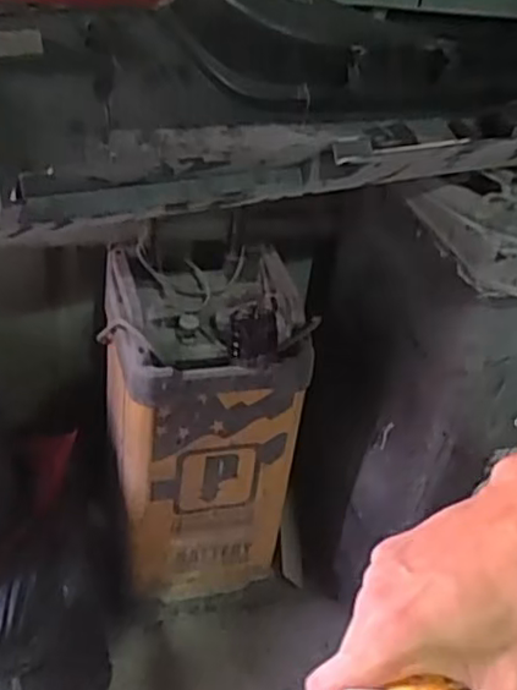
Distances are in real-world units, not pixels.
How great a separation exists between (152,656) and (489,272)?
94.2cm

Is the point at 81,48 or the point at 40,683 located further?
the point at 40,683

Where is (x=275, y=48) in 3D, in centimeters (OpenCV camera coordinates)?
(1.8, -34.2, 91.9)

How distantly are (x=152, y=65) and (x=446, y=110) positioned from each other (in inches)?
15.42

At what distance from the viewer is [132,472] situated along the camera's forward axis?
125.4 centimetres

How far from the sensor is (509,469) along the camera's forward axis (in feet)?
1.163

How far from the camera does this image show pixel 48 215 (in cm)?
73.6

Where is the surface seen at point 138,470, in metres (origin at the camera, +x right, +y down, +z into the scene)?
(-0.199, 0.208, 1.247)

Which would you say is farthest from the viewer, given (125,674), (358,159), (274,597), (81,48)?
(274,597)

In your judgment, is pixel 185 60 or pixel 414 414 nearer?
pixel 185 60

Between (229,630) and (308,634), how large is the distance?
15.7 cm

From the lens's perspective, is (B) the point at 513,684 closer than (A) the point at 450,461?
Yes

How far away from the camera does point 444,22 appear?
106.3 cm

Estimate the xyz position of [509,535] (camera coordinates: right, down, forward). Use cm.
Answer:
(10.4, 7.9, 32.1)

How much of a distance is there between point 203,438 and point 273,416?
0.121m

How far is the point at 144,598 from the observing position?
148.4cm

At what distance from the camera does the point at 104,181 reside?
28.74 inches

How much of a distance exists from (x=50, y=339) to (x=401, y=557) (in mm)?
1234

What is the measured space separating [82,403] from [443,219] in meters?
0.795

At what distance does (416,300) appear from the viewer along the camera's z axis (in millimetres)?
1188

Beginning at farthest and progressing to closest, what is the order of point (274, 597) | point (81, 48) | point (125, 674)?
point (274, 597), point (125, 674), point (81, 48)

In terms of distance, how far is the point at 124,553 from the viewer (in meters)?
1.559

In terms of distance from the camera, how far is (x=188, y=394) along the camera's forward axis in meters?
1.189
